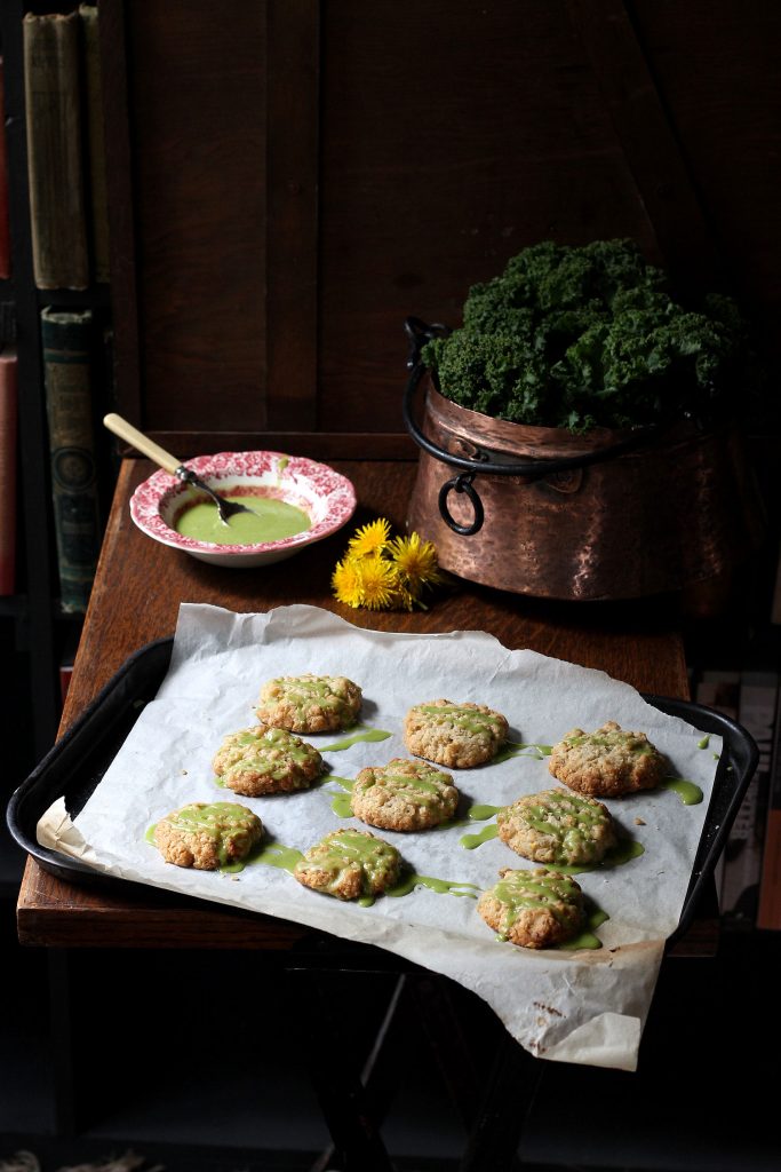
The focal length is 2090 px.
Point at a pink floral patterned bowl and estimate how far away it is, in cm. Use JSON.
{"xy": [249, 484], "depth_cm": 143.5}
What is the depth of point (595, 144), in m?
1.435
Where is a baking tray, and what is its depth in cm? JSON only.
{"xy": [146, 678], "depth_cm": 125.6}
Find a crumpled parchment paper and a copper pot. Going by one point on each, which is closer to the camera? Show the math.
Crumpled parchment paper: pixel (422, 918), depth ≈ 108.8 cm
Copper pot: pixel (576, 501), depth ≈ 126.3 cm
Comparison: 108.8 < 126.3
Closer: crumpled parchment paper
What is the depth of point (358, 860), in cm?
110.2
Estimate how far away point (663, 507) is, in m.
1.267
